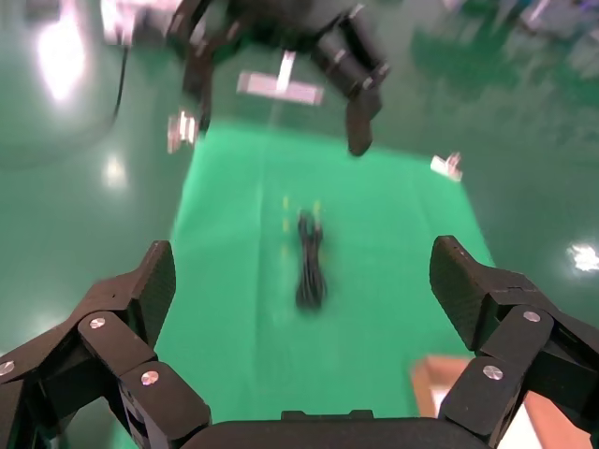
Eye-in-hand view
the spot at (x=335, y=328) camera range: 59 cm
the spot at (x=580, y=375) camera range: 10 cm
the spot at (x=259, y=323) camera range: 56 cm
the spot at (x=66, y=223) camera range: 59 cm
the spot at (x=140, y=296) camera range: 11 cm
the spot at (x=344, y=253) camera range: 69 cm
